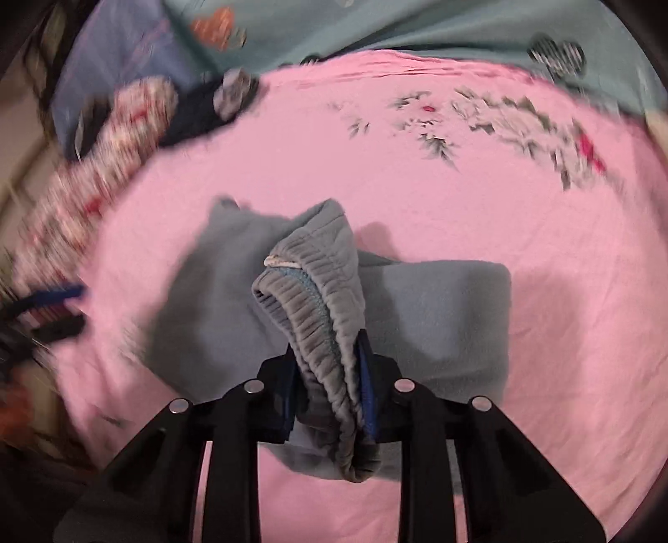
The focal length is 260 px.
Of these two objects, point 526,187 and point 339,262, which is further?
point 526,187

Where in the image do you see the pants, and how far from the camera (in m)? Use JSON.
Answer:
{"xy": [439, 318], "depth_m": 0.123}

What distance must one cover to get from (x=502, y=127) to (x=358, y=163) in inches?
7.76

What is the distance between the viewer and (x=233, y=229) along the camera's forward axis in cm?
19.9

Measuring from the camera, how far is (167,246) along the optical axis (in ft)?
0.91

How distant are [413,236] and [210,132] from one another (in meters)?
0.46

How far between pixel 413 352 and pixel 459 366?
2.6 centimetres

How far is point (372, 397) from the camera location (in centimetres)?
7.3

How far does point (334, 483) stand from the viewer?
0.371ft

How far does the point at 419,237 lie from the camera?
189 millimetres

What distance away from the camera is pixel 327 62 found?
0.39 meters

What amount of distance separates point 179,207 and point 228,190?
0.09m

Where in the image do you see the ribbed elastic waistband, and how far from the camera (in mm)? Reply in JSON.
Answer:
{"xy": [309, 318], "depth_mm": 107}

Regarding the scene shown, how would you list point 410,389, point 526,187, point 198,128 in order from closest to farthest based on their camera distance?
point 410,389
point 526,187
point 198,128

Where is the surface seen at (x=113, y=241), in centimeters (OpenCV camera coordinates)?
(-39.9, -5.9, 34.8)

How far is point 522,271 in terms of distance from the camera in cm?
15.0

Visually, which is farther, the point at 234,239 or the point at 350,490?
the point at 234,239

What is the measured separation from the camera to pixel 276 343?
0.15m

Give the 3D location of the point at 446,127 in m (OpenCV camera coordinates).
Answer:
(0.137, -0.172, 0.245)
